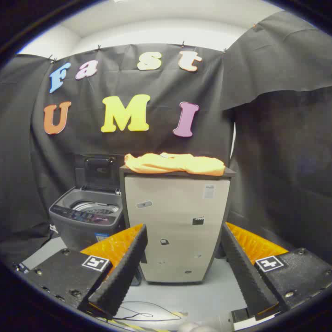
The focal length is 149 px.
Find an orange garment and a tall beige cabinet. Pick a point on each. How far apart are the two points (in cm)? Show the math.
Orange garment: pixel (175, 163), depth ≈ 48.6 cm
Tall beige cabinet: pixel (176, 221), depth ≈ 50.8 cm
Offset in the image plane ≈ 23.7 cm
Depth offset = 50.8 - 48.6 = 2.2 cm
Total distance = sqrt(offset in the image plane^2 + depth offset^2) = sqrt(23.7^2 + 2.2^2) = 23.8 cm
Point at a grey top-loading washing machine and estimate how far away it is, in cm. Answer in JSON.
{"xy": [86, 216], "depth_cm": 46.8}
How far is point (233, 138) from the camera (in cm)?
103.8
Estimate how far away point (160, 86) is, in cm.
93.7
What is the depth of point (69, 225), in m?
0.414
